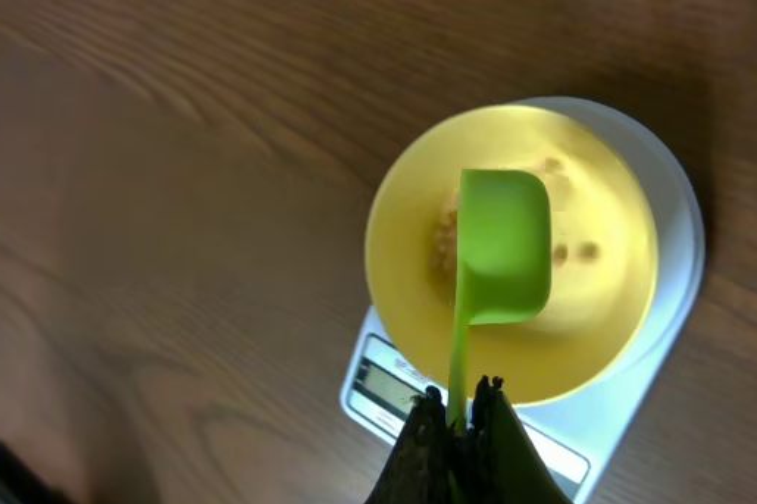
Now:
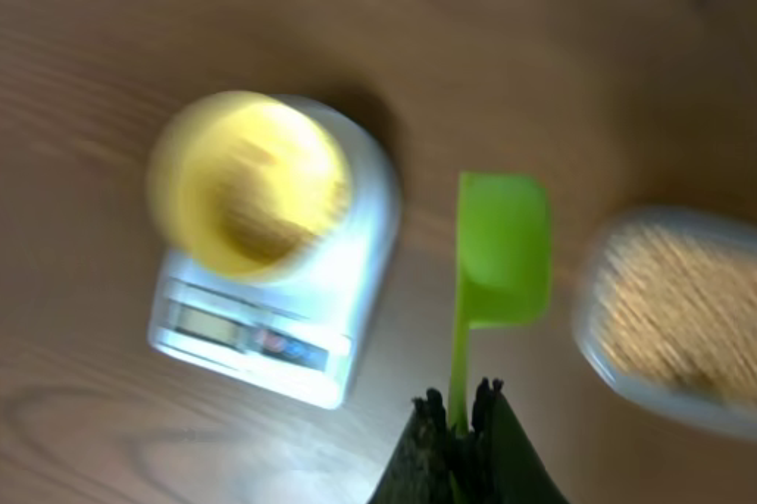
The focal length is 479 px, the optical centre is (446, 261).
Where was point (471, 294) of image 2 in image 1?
moved
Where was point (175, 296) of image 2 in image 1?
[368, 353]
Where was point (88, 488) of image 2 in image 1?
out of view
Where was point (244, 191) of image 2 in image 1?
hidden
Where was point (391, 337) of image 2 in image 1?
[652, 467]
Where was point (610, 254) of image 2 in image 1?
out of view
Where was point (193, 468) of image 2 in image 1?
out of view
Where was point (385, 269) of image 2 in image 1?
[658, 366]
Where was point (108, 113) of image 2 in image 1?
[308, 101]
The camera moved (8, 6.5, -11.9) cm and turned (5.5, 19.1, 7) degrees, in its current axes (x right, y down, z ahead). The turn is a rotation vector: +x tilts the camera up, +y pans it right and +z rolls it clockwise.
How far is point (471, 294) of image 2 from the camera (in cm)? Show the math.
Match in image 1: it moved, so can't triangulate
Estimated depth ≈ 10.7 cm
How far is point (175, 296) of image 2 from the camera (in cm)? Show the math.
Match in image 1: (368, 353)
Lens distortion: small
Corrected for the turn = (368, 353) rotated by (-5.5, -19.1, -7) degrees = (201, 437)
Disparity in y = 437 − 296 = 141 px
Pixels from centre = 437 − 261 = 176 px
Depth = (focal length × move down − pixels from centre × move ahead) / disparity = (479 × 6.5 − 176 × (-11.9)) / 141 = (3113.5 − (-2094.4)) / 141 = 5207.9 / 141 = 36.9 cm
